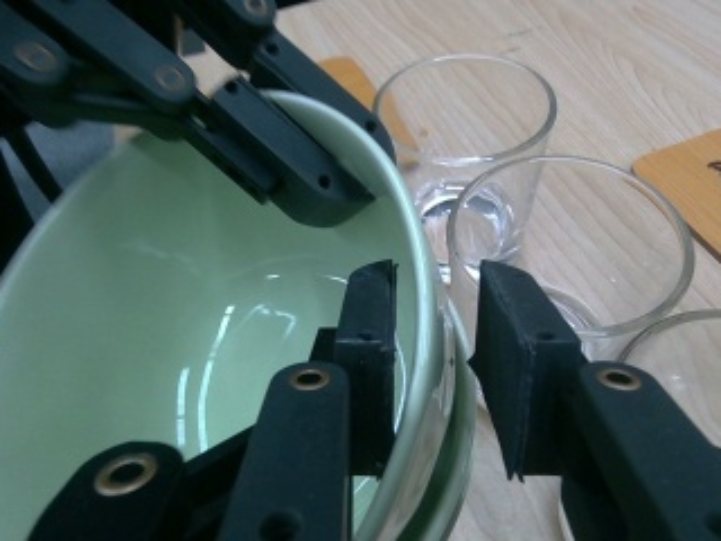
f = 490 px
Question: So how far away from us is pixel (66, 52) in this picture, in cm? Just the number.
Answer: 10.0

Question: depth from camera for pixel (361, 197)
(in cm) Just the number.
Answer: 11.2

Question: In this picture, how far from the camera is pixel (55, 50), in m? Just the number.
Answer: 0.098

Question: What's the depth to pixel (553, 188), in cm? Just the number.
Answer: 18.2

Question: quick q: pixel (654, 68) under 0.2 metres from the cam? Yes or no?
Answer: no

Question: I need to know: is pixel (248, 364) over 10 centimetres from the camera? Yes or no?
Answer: yes

